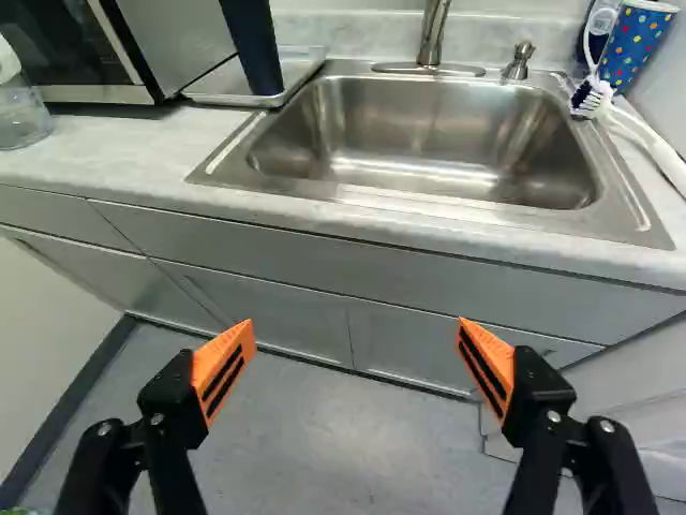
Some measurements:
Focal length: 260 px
The Euclidean distance from the white-handled brush @ (591, 99) to the spot at (71, 355) measures 67.2 inches.
The Euclidean distance from the steel sink @ (429, 140) to the dark blue cup @ (253, 45) measures 17.3 inches.
The Euclidean distance from the spot at (452, 227) to the spot at (524, 302) measures 6.8 inches.
The Euclidean distance from the spot at (501, 221) to the spot at (631, 325) measures 10.4 inches.
